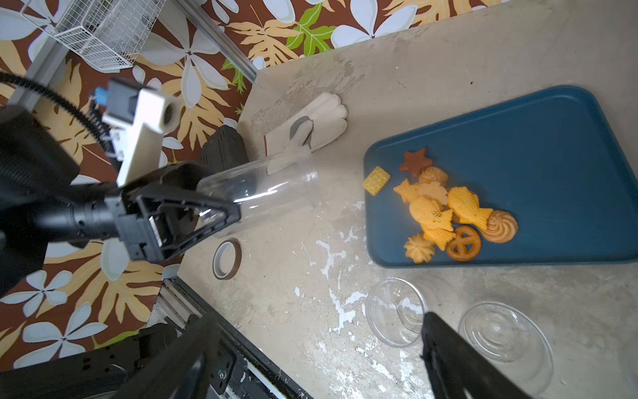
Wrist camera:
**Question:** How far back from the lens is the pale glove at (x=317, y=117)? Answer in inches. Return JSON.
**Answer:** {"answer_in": 21.4}

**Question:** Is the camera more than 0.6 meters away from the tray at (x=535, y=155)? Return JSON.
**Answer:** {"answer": false}

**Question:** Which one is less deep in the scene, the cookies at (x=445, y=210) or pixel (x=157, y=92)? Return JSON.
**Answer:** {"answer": "pixel (x=157, y=92)"}

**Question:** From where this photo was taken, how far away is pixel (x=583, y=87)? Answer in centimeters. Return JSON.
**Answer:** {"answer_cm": 29.2}

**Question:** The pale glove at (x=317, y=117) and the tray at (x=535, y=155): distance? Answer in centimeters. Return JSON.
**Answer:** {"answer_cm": 40.2}

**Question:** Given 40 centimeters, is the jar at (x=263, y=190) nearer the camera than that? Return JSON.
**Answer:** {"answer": true}

